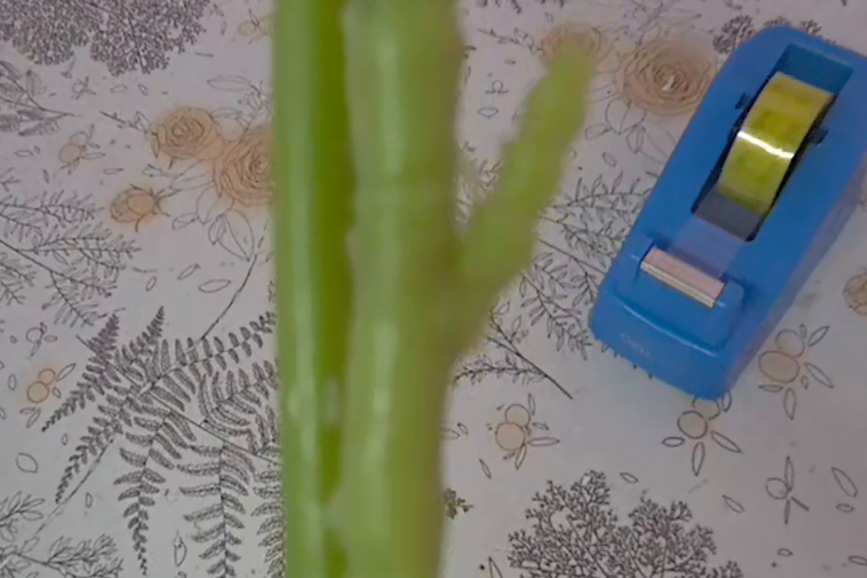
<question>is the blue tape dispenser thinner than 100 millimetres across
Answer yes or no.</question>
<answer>yes</answer>
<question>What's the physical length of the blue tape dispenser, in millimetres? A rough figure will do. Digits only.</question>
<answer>125</answer>
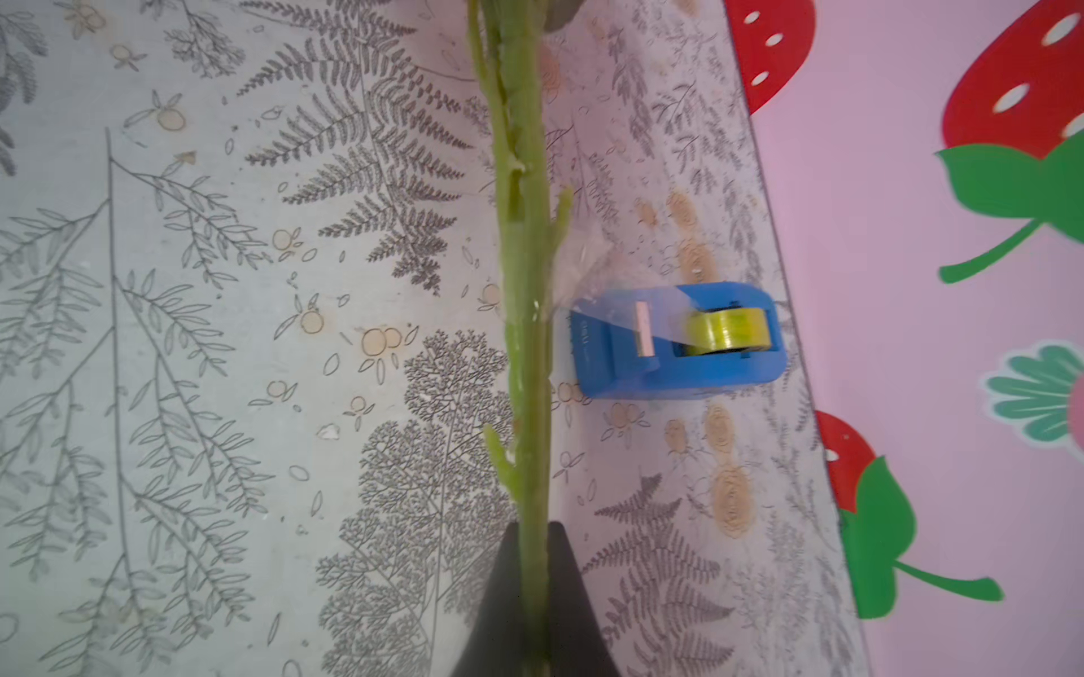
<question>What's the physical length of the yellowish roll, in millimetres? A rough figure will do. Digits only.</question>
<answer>40</answer>
